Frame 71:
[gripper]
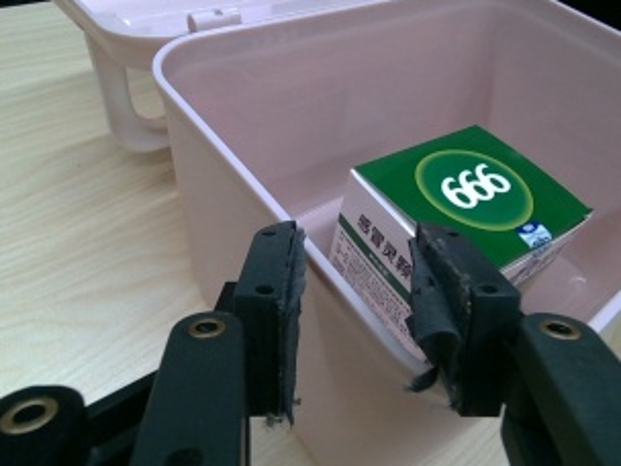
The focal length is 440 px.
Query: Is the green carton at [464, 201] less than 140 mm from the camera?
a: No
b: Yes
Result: a
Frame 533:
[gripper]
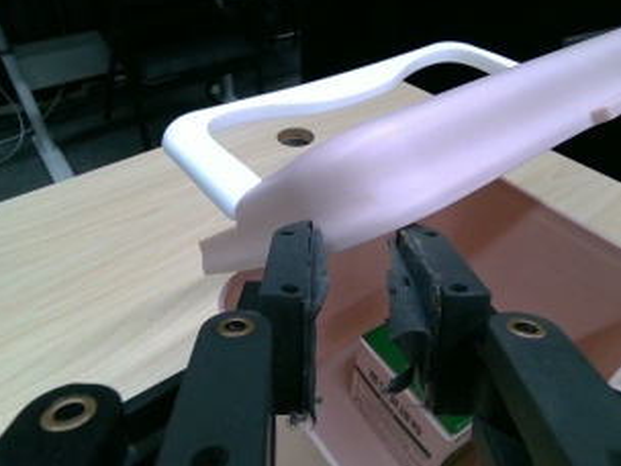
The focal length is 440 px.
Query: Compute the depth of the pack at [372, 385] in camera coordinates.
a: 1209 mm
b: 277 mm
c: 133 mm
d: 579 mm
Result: b
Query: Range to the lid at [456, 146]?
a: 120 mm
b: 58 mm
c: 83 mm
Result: a
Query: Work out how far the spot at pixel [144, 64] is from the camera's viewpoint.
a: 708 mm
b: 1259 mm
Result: b
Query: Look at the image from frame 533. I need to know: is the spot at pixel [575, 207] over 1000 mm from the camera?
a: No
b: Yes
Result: a
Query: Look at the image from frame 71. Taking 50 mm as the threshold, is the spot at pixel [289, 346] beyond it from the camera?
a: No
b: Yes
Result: b
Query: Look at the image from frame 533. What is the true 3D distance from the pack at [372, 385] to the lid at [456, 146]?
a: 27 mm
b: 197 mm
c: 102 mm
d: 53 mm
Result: b
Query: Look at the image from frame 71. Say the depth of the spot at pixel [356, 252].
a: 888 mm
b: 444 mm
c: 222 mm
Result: c
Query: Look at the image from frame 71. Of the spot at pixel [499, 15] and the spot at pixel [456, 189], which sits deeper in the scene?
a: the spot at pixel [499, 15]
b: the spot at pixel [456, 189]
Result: a
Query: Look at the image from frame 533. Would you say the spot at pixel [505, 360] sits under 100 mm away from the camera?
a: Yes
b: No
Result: a
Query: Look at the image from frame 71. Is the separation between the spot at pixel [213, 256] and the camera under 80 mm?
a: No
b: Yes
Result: a
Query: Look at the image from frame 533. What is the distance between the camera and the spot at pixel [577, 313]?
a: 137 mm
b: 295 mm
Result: b
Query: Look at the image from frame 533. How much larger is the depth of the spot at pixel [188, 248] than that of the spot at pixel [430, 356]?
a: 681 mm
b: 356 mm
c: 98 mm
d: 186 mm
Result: b
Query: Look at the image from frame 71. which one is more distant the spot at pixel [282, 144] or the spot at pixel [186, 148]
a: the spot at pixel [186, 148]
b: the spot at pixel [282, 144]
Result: b
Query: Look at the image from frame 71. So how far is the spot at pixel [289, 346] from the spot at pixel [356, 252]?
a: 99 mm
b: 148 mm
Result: b
